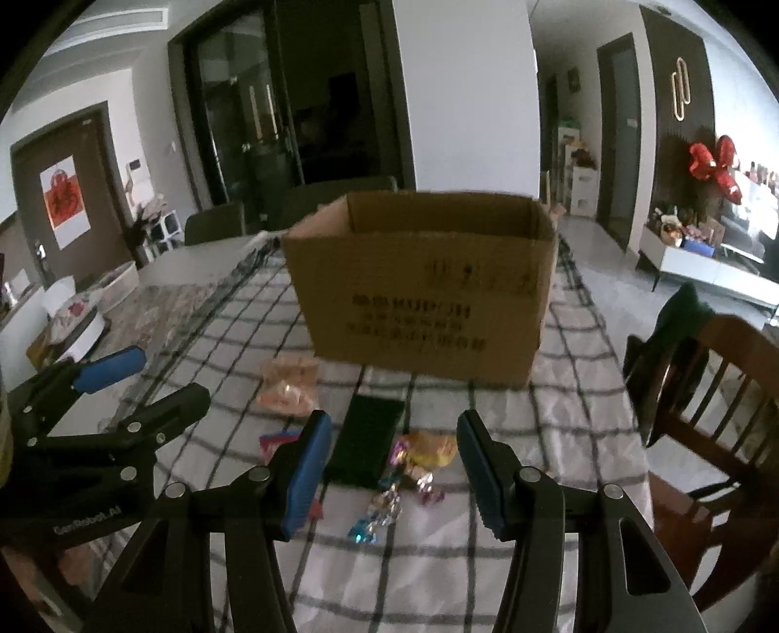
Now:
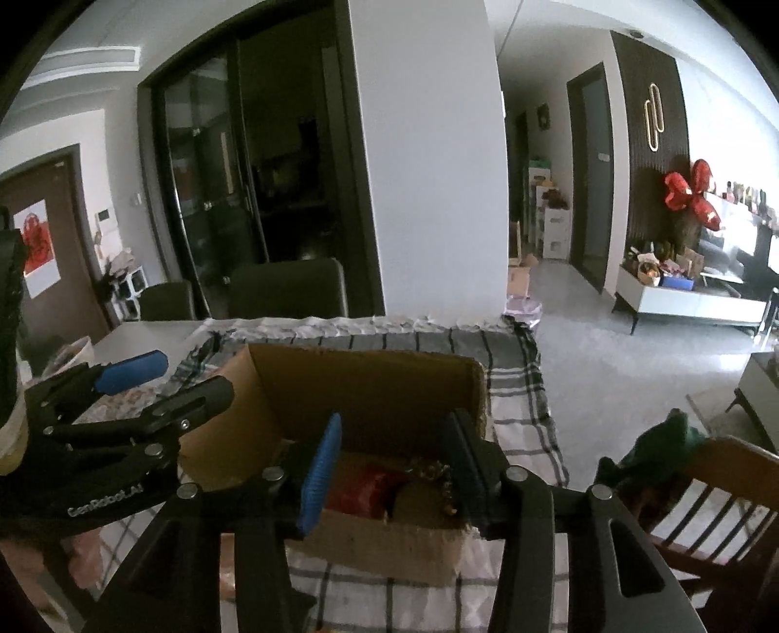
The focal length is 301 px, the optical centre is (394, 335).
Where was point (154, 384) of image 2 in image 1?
[214, 282]
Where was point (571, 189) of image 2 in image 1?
[600, 151]
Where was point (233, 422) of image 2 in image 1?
[331, 254]
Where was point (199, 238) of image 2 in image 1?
[235, 182]
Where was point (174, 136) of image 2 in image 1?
[208, 89]
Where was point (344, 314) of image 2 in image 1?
hidden
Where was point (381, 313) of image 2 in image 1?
hidden
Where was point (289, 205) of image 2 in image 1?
[329, 147]
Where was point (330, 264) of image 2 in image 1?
[385, 181]
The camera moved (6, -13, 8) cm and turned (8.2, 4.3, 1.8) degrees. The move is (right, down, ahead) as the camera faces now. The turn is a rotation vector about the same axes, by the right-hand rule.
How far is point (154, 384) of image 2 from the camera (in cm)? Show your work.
In image 1: (214, 282)
Lens distortion: too large to triangulate
Depth ~ 49.0 cm
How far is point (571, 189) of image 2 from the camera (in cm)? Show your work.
In image 1: (600, 151)
Lens distortion: too large to triangulate
Depth ~ 256.9 cm
